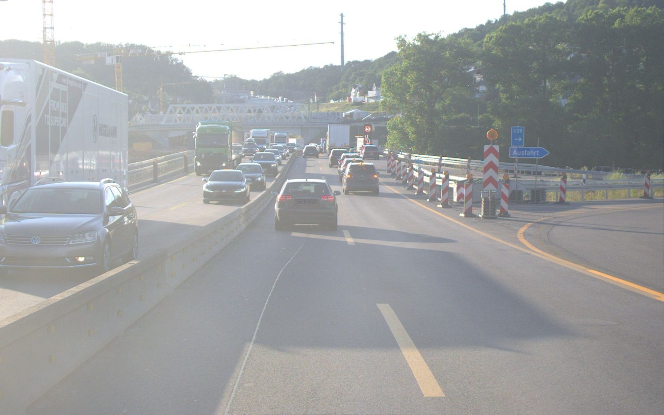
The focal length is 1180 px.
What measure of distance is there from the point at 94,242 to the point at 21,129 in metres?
6.78

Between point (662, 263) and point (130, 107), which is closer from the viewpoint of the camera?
point (662, 263)

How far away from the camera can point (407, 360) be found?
1025cm

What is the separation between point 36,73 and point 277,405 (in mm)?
19176

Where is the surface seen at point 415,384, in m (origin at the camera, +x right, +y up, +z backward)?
(0.65, -1.36, -8.98)

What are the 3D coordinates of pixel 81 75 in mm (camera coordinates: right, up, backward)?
(-6171, 3140, -29414)

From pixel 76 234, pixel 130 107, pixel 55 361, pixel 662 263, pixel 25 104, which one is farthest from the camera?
pixel 130 107

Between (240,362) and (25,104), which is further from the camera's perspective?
(25,104)

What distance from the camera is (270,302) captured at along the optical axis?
14883 mm

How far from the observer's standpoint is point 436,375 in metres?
9.49

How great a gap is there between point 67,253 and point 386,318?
653 cm

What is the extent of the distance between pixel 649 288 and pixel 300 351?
321 inches

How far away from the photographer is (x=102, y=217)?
18.8 meters

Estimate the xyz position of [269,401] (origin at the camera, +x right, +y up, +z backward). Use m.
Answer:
(-0.42, -1.38, -8.30)

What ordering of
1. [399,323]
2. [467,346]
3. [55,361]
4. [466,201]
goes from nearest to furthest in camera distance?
[55,361]
[467,346]
[399,323]
[466,201]

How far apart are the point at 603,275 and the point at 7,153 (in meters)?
12.1

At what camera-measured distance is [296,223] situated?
103ft

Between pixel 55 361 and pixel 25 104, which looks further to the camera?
pixel 25 104

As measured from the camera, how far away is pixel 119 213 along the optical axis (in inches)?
749

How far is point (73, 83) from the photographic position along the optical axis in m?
28.5

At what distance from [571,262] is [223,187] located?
29952 millimetres

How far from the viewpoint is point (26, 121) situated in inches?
972

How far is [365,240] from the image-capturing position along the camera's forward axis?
28497mm
